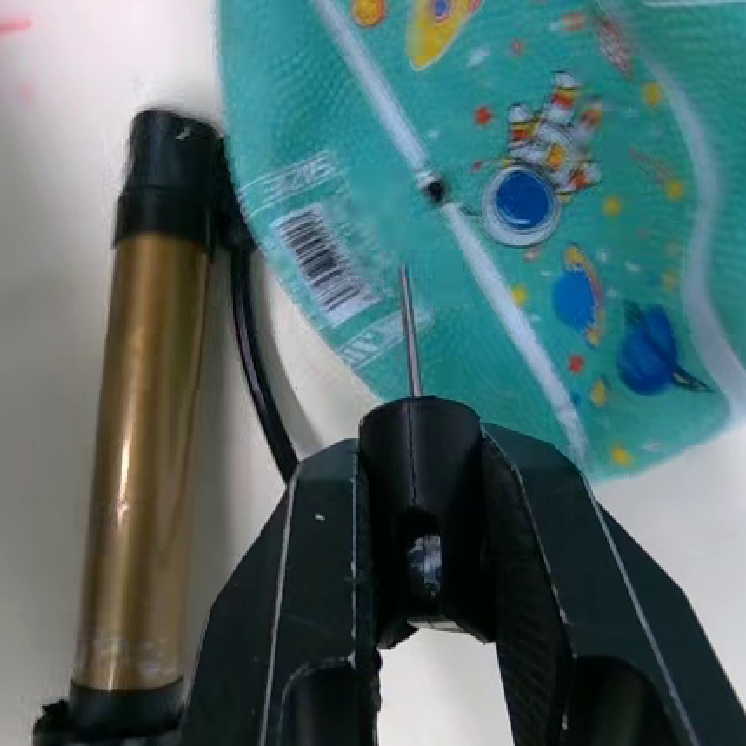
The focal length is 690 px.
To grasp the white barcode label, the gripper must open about 0.5 inches.
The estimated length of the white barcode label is 1.2 inches.
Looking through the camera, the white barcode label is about 6.7 inches away.
